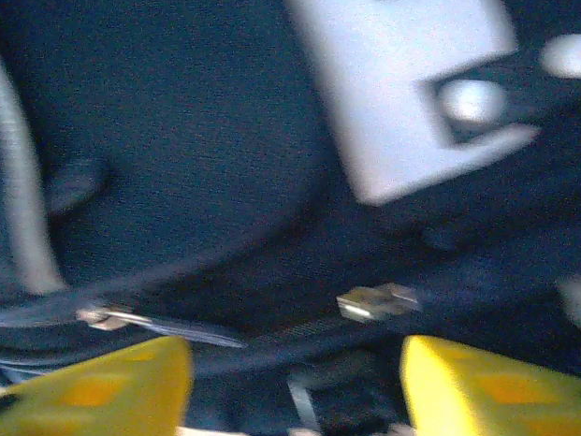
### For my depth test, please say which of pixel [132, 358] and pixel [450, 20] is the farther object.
Pixel [450, 20]

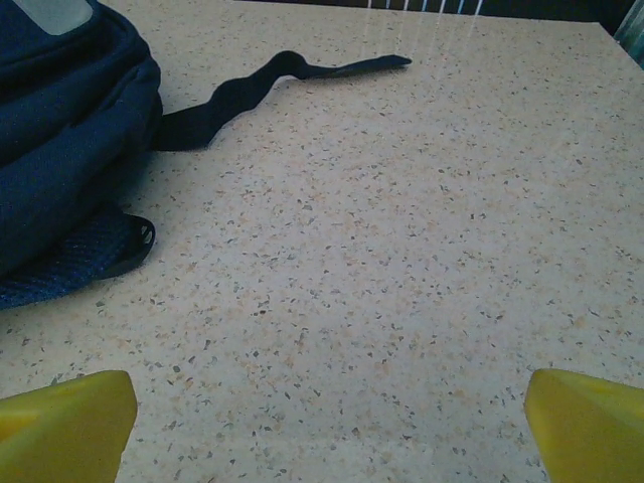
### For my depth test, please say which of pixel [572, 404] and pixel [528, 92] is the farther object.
Pixel [528, 92]

